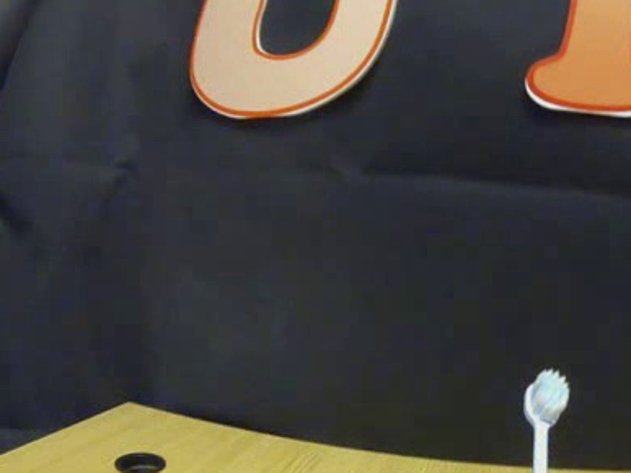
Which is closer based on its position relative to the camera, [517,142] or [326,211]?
[517,142]

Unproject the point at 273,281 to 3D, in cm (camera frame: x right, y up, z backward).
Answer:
(-4.6, -5.2, -55.7)

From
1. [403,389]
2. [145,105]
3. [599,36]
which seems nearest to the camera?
[599,36]

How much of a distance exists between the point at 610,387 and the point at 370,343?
0.812 feet

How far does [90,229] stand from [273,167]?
0.970 ft

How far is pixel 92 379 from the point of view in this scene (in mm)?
696

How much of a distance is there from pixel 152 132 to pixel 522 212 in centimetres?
44.6

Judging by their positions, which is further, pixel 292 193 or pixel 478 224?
pixel 292 193

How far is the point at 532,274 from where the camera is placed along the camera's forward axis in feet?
1.465

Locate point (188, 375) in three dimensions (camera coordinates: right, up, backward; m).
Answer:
(-0.169, -0.182, -0.620)

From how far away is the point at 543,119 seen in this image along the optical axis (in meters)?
0.432

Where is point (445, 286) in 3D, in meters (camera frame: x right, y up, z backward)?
(0.123, -0.054, -0.481)

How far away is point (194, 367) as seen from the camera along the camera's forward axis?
614mm

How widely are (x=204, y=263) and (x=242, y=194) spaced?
0.098 m

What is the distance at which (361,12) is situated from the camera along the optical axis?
0.501 m

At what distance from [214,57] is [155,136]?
122mm

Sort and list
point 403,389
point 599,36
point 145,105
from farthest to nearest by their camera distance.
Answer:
point 145,105, point 403,389, point 599,36

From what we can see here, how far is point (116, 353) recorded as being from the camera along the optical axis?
66.7 centimetres

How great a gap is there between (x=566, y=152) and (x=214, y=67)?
0.401 metres

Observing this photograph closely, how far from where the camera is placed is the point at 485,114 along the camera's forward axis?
454mm

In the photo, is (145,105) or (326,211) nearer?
(326,211)

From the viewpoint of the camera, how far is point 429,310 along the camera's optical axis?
49.0 centimetres

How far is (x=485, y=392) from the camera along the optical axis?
0.474m
